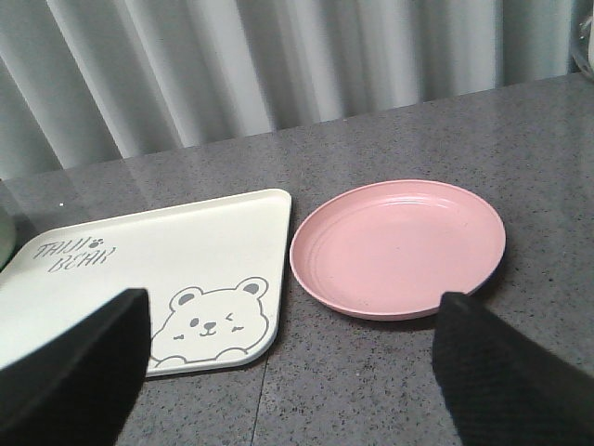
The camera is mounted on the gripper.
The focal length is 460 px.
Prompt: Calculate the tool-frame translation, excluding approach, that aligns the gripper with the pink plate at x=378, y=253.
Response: Right: 8.2 centimetres; down: 13.1 centimetres

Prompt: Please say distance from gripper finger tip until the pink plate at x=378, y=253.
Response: Around 33.9 centimetres

